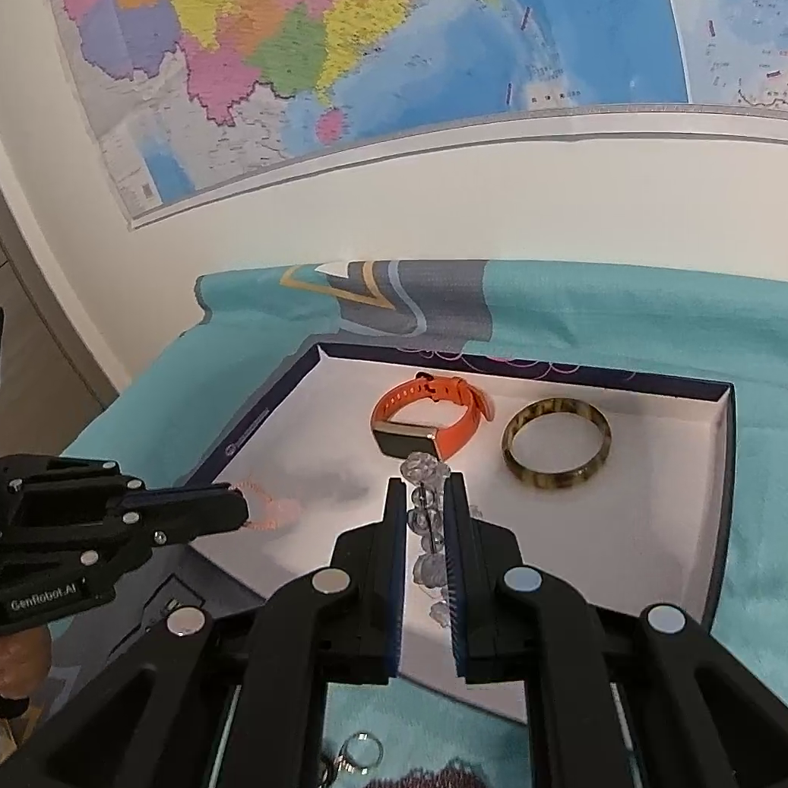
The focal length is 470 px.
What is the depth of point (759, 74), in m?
0.168
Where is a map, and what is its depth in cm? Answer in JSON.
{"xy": [260, 14], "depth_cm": 29.1}
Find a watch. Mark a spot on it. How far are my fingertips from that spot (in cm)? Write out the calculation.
Where the fingertips would meet: at (424, 504), depth ≈ 12.9 cm
Watch: at (400, 439), depth ≈ 26.7 cm
Ahead = object depth - fingertip depth = 26.7 - 12.9 = 13.8 cm
Right of the fingertips ≈ -1.3 cm
Down from the fingertips ≈ 0.0 cm
Straight-line distance = √(ahead² + right² + down²) = √(13.8² + (-1.3)² + 0.0²) = 13.9 cm
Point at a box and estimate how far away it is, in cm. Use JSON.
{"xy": [640, 535], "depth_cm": 19.6}
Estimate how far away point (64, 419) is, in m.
1.135
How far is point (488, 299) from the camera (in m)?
0.358
